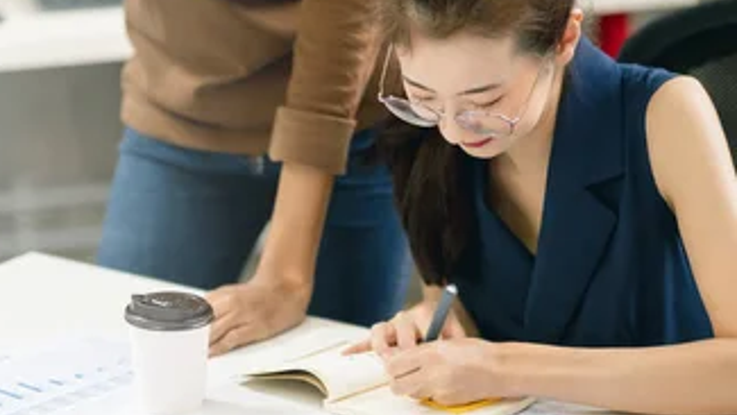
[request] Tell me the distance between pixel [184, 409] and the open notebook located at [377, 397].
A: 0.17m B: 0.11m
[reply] A
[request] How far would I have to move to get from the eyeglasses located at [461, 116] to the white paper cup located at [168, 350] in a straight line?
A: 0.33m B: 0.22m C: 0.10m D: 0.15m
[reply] A
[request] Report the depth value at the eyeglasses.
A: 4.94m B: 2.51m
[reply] B
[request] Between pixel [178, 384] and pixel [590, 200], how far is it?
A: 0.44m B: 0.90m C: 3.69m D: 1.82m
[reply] A
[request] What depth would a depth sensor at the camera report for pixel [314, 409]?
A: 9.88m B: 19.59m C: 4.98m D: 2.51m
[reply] D
